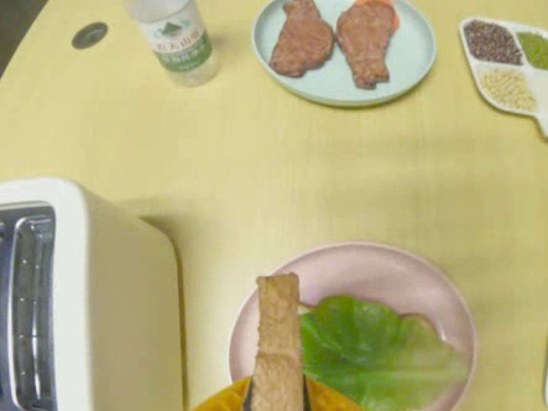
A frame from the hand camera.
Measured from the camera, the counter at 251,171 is 39.4 cm away.
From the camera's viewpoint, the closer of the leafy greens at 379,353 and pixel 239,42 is the leafy greens at 379,353.
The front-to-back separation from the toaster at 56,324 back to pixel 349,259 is 14.4 cm.
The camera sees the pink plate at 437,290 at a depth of 31.8 cm.
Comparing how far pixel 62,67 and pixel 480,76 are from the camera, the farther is pixel 62,67.
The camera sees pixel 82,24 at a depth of 50.8 cm.
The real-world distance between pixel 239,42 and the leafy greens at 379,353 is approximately 41.6 cm.
